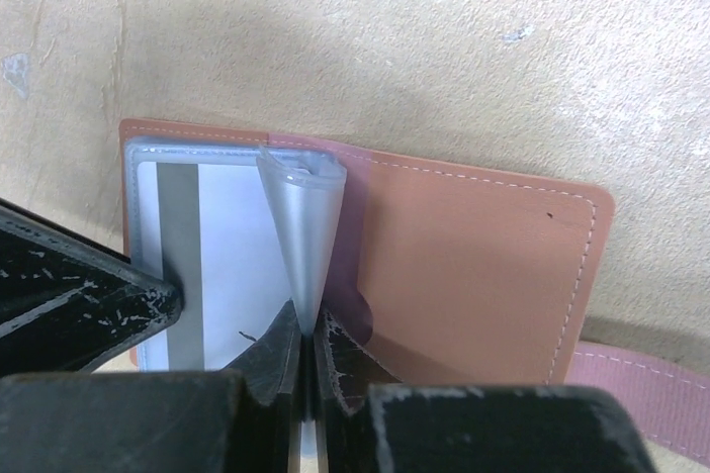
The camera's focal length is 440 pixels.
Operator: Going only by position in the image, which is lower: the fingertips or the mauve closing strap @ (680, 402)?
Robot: the mauve closing strap @ (680, 402)
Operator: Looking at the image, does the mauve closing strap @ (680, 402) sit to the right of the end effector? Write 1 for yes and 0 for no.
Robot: 1
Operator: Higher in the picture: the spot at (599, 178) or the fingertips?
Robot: the spot at (599, 178)
